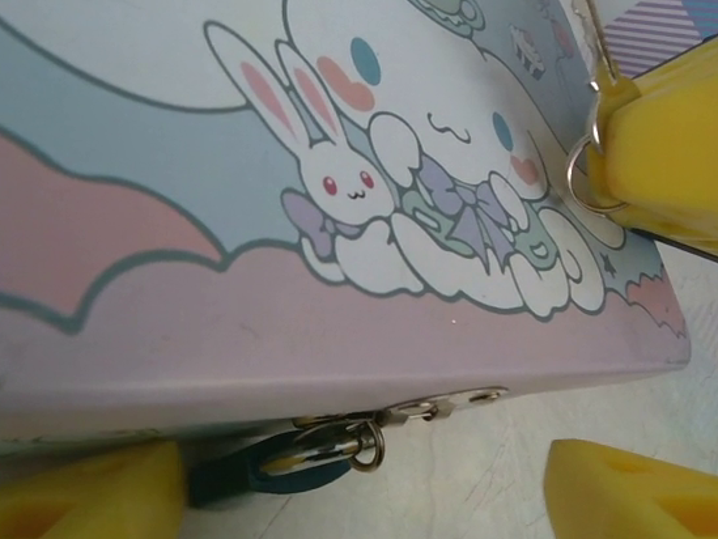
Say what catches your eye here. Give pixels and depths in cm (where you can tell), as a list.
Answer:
- teal padlock [260, 463]: 9.1 cm
- hasp [440, 407]

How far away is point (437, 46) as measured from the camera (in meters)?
0.087

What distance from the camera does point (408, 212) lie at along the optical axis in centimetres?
6.4

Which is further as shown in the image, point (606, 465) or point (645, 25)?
point (645, 25)

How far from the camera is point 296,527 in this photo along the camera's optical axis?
0.118 meters

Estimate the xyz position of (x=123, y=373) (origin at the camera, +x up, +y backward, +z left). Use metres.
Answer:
(-0.007, -0.035, 0.016)

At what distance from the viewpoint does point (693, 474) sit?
7.5 cm

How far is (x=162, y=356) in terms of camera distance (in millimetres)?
37

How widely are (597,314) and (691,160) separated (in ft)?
0.096

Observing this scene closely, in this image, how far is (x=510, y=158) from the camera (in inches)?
3.56

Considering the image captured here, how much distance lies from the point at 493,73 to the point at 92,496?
98 millimetres

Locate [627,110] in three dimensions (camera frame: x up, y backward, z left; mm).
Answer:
(27, -85, -45)

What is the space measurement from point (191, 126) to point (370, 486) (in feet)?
0.383

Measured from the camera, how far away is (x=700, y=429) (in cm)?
31.6

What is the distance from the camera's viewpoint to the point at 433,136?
7.5cm

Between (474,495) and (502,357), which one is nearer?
(502,357)

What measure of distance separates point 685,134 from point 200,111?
7.5cm

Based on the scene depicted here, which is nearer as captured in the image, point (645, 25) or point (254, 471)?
point (254, 471)
